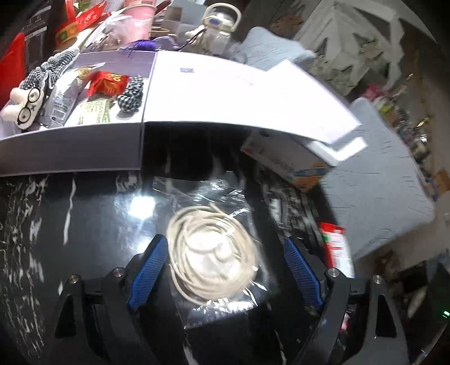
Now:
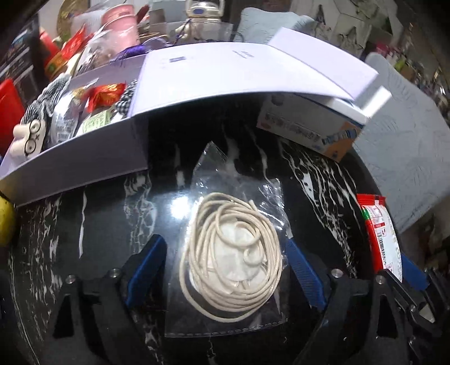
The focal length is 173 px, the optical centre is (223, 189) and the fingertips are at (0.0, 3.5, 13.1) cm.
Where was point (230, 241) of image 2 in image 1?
[212, 246]
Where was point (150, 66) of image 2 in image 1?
[161, 69]
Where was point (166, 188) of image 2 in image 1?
[156, 191]
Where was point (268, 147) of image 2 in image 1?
[247, 171]
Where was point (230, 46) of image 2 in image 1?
[234, 68]
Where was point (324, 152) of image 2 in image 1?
[294, 183]
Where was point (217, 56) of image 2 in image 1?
[221, 76]
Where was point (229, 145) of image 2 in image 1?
[214, 162]
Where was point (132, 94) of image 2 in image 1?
[137, 92]
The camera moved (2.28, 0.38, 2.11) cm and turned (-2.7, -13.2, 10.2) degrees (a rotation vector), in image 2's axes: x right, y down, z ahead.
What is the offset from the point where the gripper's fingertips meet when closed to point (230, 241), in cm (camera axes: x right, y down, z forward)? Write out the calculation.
Match in image 1: (212, 246)
Lens distortion: small
With the camera's turn undone = (212, 246) rotated by (2.7, 13.2, -10.2) degrees = (261, 236)
Parallax in x = 261 − 230 = 31 px
Pixels from centre = 261 − 223 = 38 px
Depth = (focal length × move right − pixels from centre × move ahead) ÷ parallax = (173 × 2.28 − 38 × 2.11) ÷ 31 = (394.44 − 80.18) ÷ 31 = 314.26 ÷ 31 = 10.1 cm
Right of the camera = (x − centre x) × depth ÷ focal length = (230 − 223) × 10.1 ÷ 173 = 0.4 cm
Down from the camera = (y − centre y) × depth ÷ focal length = (241 − 189) × 10.1 ÷ 173 = 3.0 cm
From the fingertips = (right, down, depth) − fingertips = (0.4, 3.0, 10.1) − (0.0, 3.5, 13.1) = (0.4, -0.5, -3.0) cm
If I closed now, would that point be between the fingertips? maybe
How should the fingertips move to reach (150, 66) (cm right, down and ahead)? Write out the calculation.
Match in image 1: (161, 69)
Lens distortion: noticeable, but triangulation still works here
With the camera's turn undone = (161, 69) rotated by (2.7, 13.2, -10.2) degrees = (182, 74)
Parallax in x = 182 − 150 = 32 px
Pixels from centre = 182 − 223 = -41 px
Depth = (focal length × move right − pixels from centre × move ahead) ÷ parallax = (173 × 2.28 − (-41) × 2.11) ÷ 32 = (394.44 − (-86.51)) ÷ 32 = 480.95 ÷ 32 = 15.0 cm
Right of the camera ≈ -8.5 cm
Down from the camera ≈ -14.4 cm
From the fingertips = (right, down, depth) − fingertips = (-8.5, -14.4, 15.0) − (0.0, 3.5, 13.1) = (-8.5, -17.9, 1.9) cm
If I closed now, would that point be between the fingertips? no
